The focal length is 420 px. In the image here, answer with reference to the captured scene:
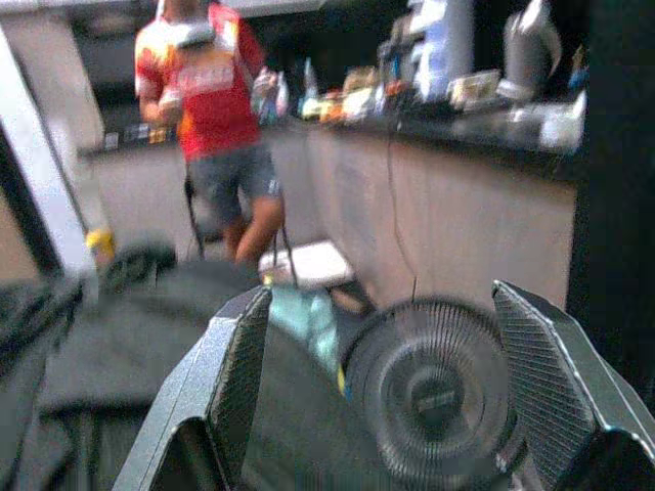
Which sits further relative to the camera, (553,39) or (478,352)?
(553,39)

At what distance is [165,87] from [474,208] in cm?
113.3

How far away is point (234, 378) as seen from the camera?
3.17 inches

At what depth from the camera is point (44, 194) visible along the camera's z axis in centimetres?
104.5

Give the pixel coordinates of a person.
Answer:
(209, 114)

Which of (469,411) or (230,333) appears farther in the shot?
(469,411)

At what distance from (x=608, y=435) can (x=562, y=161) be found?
615mm

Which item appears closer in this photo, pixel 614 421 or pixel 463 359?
pixel 614 421

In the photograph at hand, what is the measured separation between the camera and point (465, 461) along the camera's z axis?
0.60 meters

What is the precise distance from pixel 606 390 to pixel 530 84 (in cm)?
125.2

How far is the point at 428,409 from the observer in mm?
613

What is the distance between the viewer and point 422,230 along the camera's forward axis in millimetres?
1127

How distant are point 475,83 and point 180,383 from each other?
138.2cm

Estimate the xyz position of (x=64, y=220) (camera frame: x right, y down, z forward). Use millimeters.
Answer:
(-719, -65, 1115)

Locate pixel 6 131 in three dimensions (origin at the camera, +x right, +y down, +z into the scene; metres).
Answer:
(-0.748, -0.259, 0.954)

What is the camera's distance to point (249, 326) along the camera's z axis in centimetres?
9.1

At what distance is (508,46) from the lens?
1146mm

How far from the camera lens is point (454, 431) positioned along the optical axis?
0.61 m
